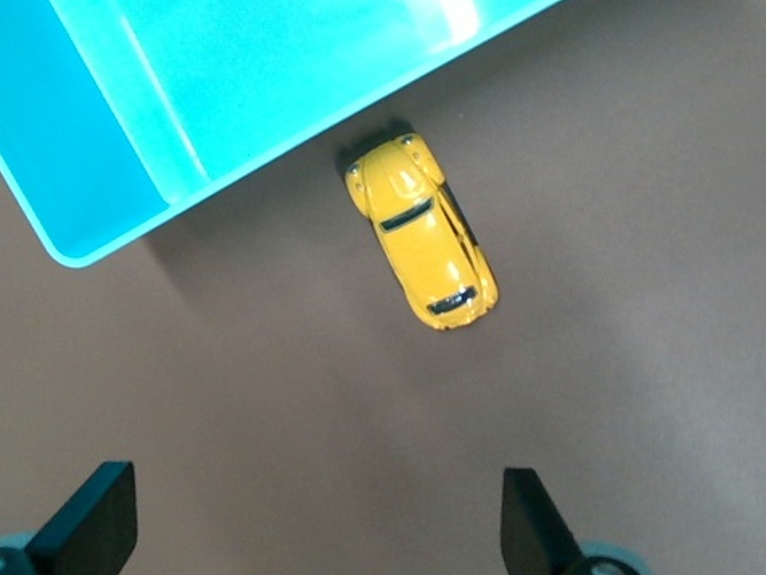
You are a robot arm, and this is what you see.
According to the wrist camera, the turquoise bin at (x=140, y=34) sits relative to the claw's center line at 7 inches up.
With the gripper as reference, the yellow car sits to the right.
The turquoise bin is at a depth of 14 inches.
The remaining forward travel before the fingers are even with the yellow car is 6 inches.
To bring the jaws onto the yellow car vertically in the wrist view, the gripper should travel 3 inches up.
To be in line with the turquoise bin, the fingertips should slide 4 inches to the left.
